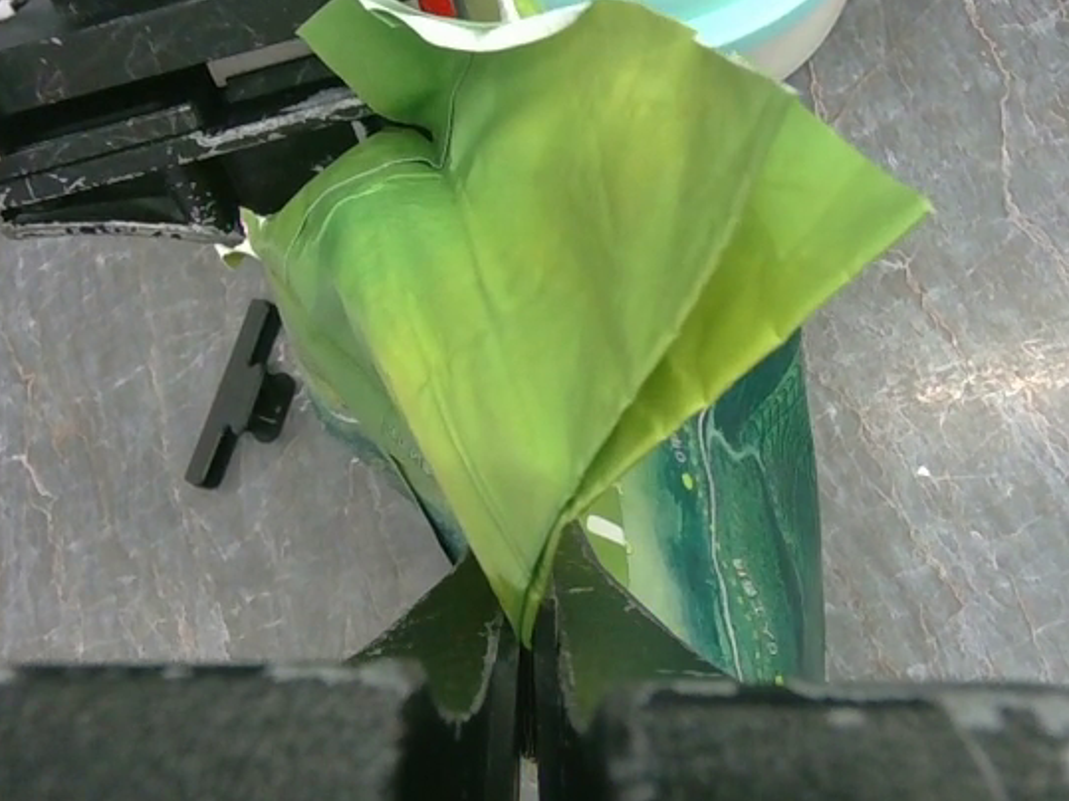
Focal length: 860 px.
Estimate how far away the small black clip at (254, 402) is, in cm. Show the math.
Real size ≈ 3.7 cm
Edges: (220, 389), (286, 414)
Size in the image = √((286 - 220)² + (414 - 389)²) = 71 px
Distance from the camera = focal length · real size / size in the image = 860 · 3.7 / 71 = 44.8 cm
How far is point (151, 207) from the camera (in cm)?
17.3
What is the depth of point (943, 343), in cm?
33.5
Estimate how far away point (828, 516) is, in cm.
33.7
